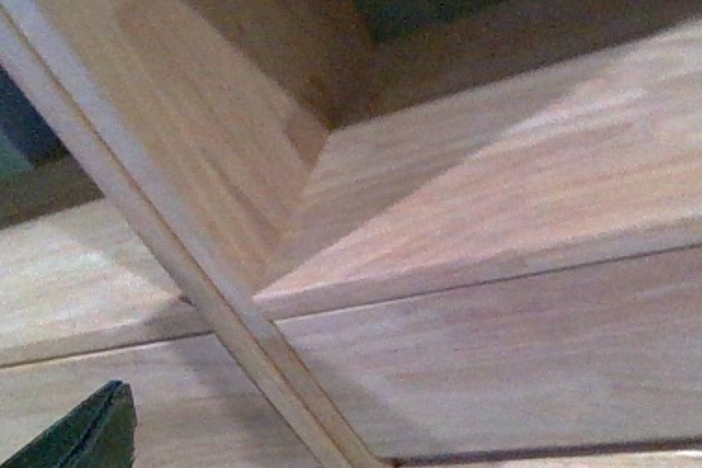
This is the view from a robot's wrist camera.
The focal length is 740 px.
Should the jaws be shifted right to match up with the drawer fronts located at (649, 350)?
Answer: yes
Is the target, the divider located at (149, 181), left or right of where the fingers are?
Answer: left
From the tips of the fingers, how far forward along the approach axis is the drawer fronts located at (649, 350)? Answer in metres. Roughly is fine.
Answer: around 0.20 metres
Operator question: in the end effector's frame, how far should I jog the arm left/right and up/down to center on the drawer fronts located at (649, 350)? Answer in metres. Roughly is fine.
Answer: 0.12 metres to the right, 0.15 metres down
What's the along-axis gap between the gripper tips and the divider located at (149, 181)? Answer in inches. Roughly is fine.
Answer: around 10 inches
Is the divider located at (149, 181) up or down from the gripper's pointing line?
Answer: down
